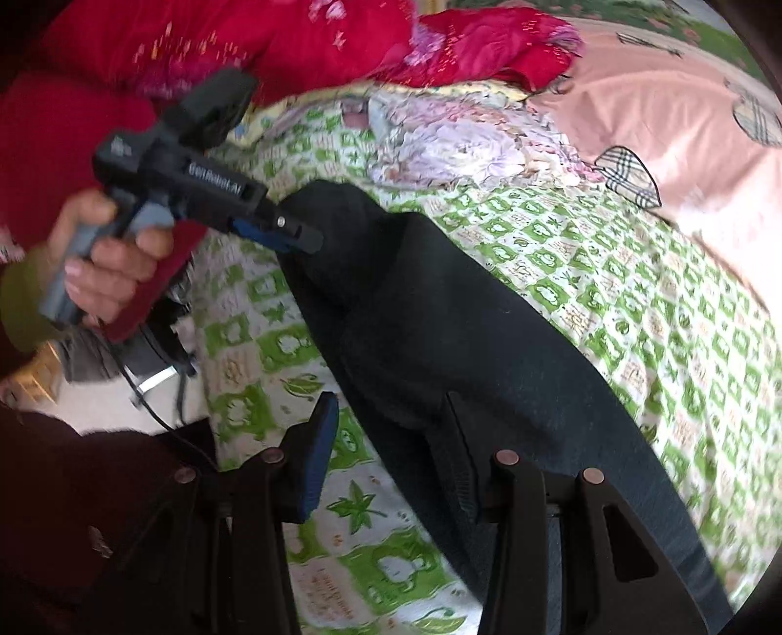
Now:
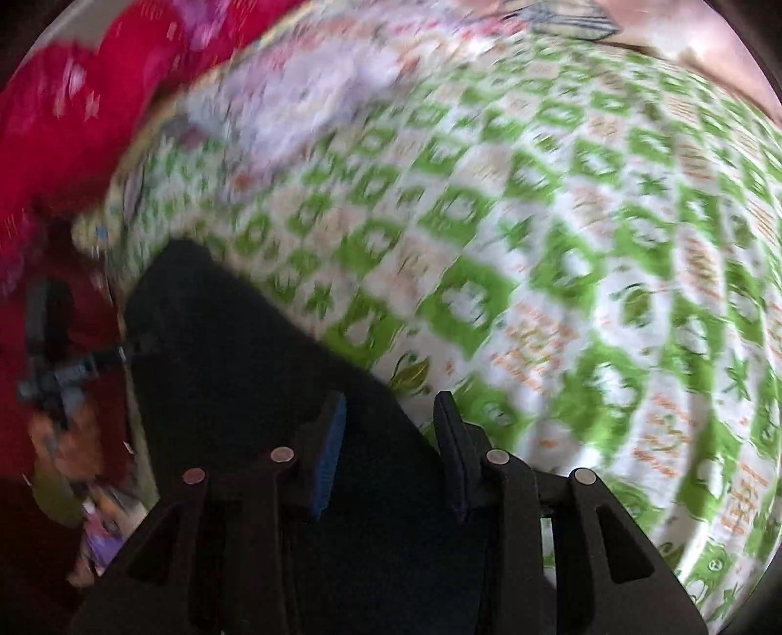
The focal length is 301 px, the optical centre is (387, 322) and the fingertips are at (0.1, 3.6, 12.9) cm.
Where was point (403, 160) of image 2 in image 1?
[516, 224]
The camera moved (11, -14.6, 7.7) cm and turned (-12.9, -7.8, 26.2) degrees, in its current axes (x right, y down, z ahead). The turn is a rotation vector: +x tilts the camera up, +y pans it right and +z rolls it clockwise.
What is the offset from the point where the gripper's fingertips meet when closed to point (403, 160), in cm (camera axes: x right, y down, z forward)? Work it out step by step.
Match in image 1: (516, 224)
Lens distortion: too large to triangulate
Estimated depth: about 21.5 cm
Right of the camera: about 1.3 cm
Down from the camera: about -12.9 cm
From the fingertips = (right, down, depth) - fingertips = (1.3, -12.9, 21.5) - (0.1, 3.6, 12.9) = (1.2, -16.5, 8.6) cm
Would closing now pinch that exact spot? no
